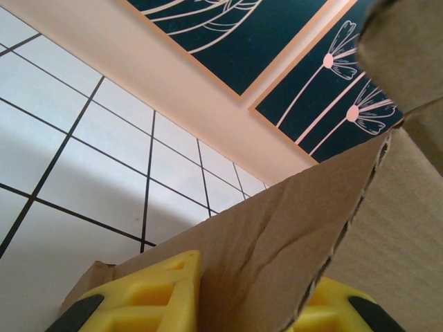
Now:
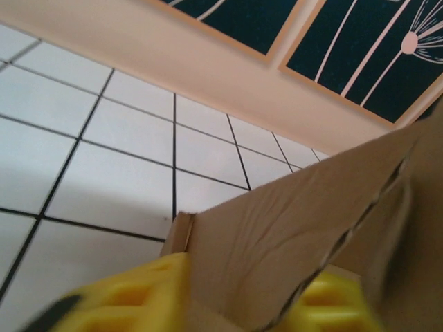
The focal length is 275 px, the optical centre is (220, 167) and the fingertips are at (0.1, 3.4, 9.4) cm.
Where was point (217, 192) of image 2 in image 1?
[181, 205]
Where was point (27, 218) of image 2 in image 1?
[22, 197]
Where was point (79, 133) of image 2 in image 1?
[70, 130]
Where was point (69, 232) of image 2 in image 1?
[56, 215]
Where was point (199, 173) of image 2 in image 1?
[169, 186]
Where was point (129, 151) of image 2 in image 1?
[110, 154]
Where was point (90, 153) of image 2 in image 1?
[78, 148]
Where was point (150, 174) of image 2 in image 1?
[127, 178]
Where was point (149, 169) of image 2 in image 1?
[126, 173]
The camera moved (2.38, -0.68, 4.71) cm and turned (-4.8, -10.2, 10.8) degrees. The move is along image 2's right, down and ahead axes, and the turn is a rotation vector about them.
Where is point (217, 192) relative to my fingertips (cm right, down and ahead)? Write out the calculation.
Match in image 1: (181, 205)
Lens distortion: small
With the camera's turn undone = (181, 205) rotated by (4.8, 10.2, -10.8) degrees = (236, 184)
Parallax in x = 236 - 217 = 19 px
Pixels from centre = 236 - 220 = 16 px
Depth = (focal length * move right - pixels from centre * move ahead) / parallax = (275 * 2.38 - 16 * 4.71) / 19 = (654.5 - 75.36) / 19 = 579.14 / 19 = 30.5 cm
Right of the camera = (x - centre x) * depth / focal length = (217 - 220) * 30.5 / 275 = -0.3 cm
Down from the camera = (y - centre y) * depth / focal length = (192 - 167) * 30.5 / 275 = 2.8 cm
Offset = (right, down, depth) - fingertips = (-0.3, 2.8, 30.5) - (0.1, 3.4, 9.4) = (-0.4, -0.6, 21.1) cm
Between the fingers? no
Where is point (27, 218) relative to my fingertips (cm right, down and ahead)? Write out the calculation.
Match in image 1: (22, 197)
Lens distortion: small
With the camera's turn undone = (22, 197) rotated by (4.8, 10.2, -10.8) degrees = (96, 200)
Parallax in x = 96 - 27 = 69 px
Pixels from centre = 96 - 220 = -124 px
Depth = (focal length * move right - pixels from centre * move ahead) / parallax = (275 * 2.38 - (-124) * 4.71) / 69 = (654.5 - (-584.04)) / 69 = 1238.54 / 69 = 17.9 cm
Right of the camera ≈ -12.7 cm
Down from the camera ≈ 3.4 cm
Offset = (right, down, depth) - fingertips = (-12.7, 3.4, 17.9) - (0.1, 3.4, 9.4) = (-12.8, 0.0, 8.5) cm
Between the fingers? no
